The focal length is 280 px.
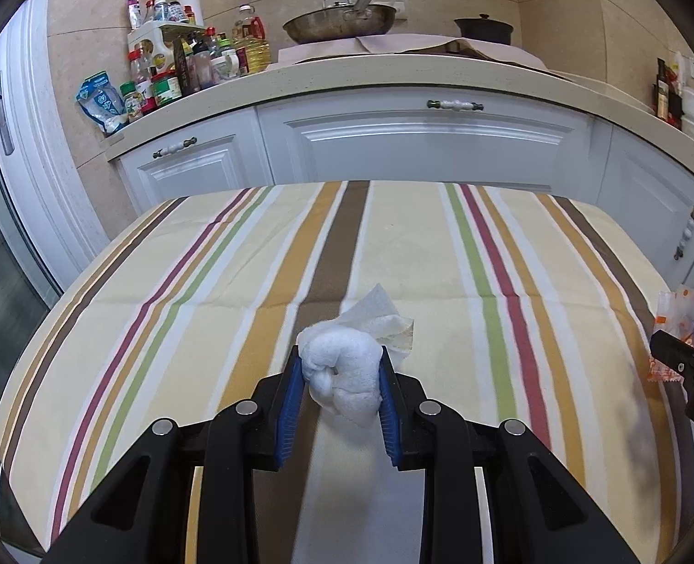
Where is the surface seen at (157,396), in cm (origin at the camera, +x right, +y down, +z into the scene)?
(-12.9, 7.8, 15.0)

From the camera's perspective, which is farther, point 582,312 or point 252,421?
point 582,312

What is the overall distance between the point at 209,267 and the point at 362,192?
19.5 centimetres

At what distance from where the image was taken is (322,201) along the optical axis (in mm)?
322

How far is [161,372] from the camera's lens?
16.4 cm

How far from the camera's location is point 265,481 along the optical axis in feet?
0.365

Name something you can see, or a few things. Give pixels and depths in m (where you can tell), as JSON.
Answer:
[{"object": "striped tablecloth", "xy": [229, 273], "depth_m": 0.239}, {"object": "wok", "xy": [339, 21]}, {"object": "dark pot", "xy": [484, 28]}, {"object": "crumpled white tissue", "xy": [346, 374], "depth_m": 0.101}]

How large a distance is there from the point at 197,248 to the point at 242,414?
26.3cm

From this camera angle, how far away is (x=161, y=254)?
286 mm

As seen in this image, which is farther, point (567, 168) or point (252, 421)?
point (567, 168)

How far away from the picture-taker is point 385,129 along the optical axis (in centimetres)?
49.6

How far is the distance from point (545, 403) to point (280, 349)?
166 millimetres

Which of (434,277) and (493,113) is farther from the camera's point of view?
(493,113)

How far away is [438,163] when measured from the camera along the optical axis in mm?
534

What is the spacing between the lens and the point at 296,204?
0.325 m

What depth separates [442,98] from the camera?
0.441m

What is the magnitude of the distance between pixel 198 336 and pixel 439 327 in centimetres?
17.1

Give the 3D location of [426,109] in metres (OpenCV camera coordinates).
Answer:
(0.155, -0.334, 0.460)
